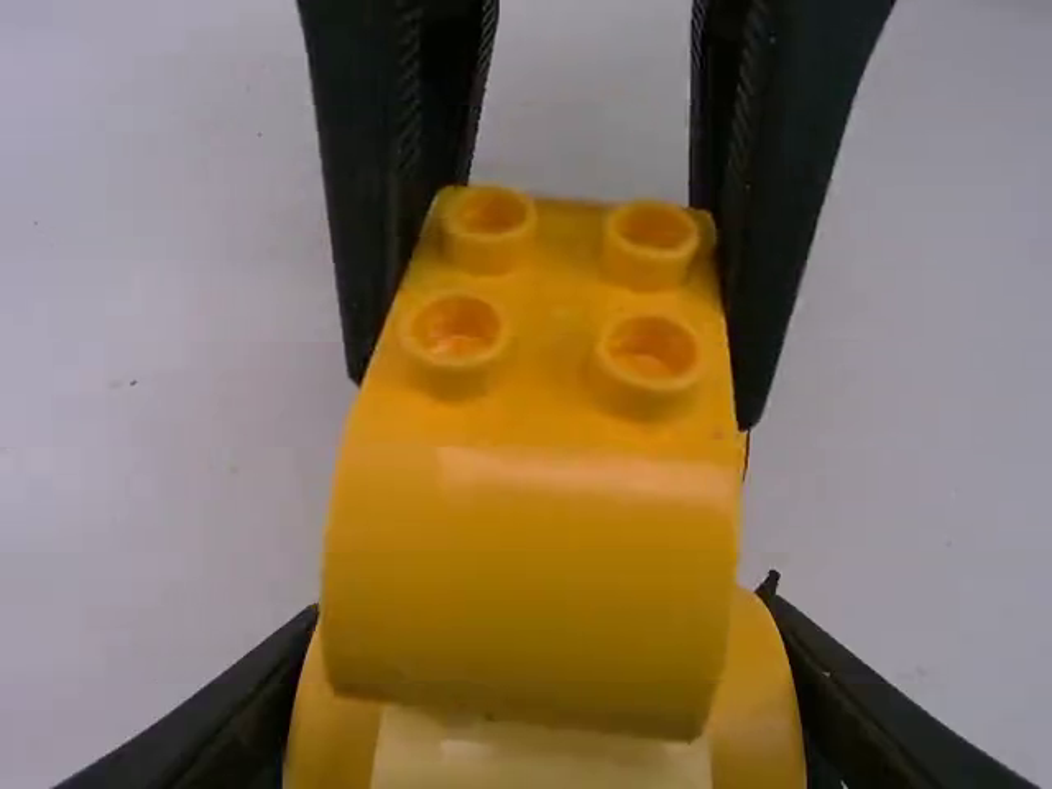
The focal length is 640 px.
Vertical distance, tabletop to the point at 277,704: 3 centimeters
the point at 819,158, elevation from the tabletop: 8 centimeters
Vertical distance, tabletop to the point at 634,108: 0 centimeters
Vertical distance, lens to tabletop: 11 centimeters
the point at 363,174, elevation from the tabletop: 7 centimeters
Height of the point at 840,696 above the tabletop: 4 centimeters
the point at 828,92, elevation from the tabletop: 8 centimeters
